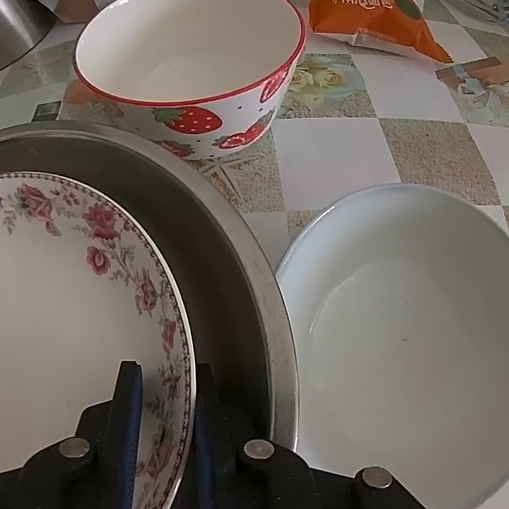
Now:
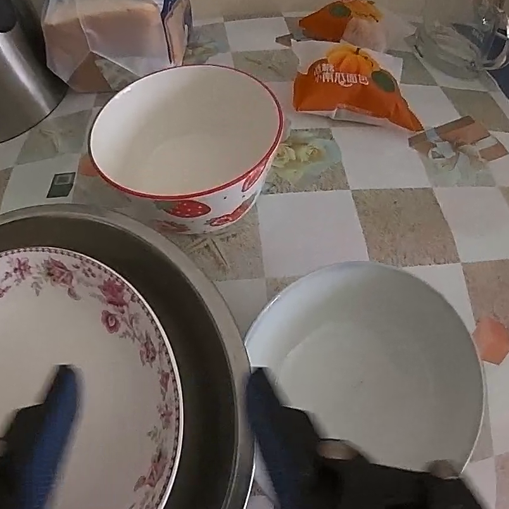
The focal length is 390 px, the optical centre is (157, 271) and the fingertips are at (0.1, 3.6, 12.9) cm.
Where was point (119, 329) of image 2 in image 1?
[109, 269]
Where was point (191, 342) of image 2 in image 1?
[203, 283]
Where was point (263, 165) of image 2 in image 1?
[284, 73]
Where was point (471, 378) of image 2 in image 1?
out of view
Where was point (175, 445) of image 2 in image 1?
[184, 422]
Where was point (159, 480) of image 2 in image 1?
[163, 470]
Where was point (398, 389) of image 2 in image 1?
[451, 344]
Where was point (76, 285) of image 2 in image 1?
[56, 217]
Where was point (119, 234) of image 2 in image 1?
[110, 150]
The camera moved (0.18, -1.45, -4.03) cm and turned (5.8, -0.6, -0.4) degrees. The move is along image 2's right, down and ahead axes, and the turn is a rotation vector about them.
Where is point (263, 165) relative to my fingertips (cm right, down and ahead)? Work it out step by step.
In image 1: (284, 73)
Lens distortion: too large to triangulate
Estimated depth ≈ 18.9 cm
Right of the camera ≈ 5.4 cm
Down from the camera ≈ -5.4 cm
Offset = (right, down, depth) - fingertips = (5.4, -5.4, 18.9) - (0.1, 3.6, 12.9) = (5.3, -9.0, 6.0) cm
Is that point where the fingertips would close? no
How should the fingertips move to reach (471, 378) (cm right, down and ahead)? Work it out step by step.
In image 1: out of view, so can't triangulate
Estimated depth ≈ 12.5 cm
Right of the camera ≈ 13.8 cm
Down from the camera ≈ 4.7 cm
Offset = (right, down, depth) - fingertips = (13.8, 4.7, 12.5) - (0.1, 3.6, 12.9) = (13.7, 1.1, -0.4) cm
Is that point where the fingertips would close? no
